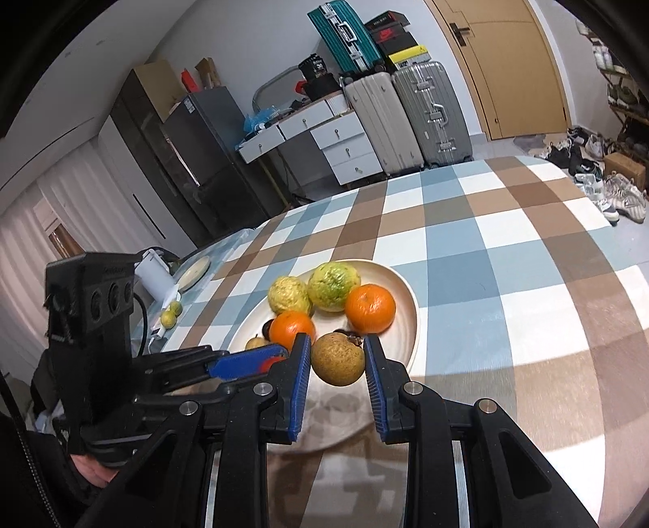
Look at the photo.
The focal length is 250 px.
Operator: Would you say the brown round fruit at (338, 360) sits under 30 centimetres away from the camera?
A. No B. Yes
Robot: B. Yes
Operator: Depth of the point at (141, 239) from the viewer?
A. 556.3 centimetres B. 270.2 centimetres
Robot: B. 270.2 centimetres
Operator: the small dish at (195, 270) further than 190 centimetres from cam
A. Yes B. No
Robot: B. No
